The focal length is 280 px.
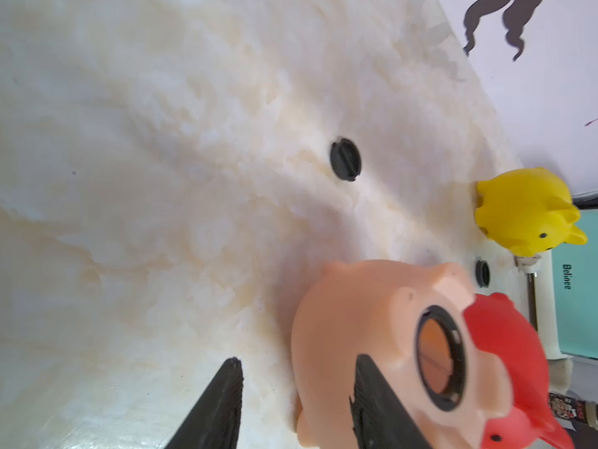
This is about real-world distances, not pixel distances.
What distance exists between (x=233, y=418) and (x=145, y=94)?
14.9 centimetres

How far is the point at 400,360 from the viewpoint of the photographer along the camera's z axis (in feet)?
0.39

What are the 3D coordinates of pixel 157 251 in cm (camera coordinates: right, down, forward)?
(-7.4, 1.3, 14.6)

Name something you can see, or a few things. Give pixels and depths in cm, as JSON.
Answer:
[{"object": "yellow piggy bank", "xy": [524, 212], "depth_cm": 37.0}, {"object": "red piggy bank", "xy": [507, 343], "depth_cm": 21.9}]

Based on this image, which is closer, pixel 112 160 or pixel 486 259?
pixel 112 160

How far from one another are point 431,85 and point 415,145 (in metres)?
0.10

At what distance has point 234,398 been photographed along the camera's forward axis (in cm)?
8.7

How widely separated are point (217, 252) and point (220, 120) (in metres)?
0.08

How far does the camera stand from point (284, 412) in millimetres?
188

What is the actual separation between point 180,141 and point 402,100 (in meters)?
0.26

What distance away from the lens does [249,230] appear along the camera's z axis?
0.18 m

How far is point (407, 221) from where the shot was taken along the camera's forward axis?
0.992 feet

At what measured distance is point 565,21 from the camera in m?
0.44

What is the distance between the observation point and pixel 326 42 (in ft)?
0.79

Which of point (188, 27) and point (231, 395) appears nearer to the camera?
point (231, 395)

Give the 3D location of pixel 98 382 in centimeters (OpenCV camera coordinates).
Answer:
(-9.1, 6.7, 12.7)

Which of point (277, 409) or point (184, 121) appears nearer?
point (184, 121)

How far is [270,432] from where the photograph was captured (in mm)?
180
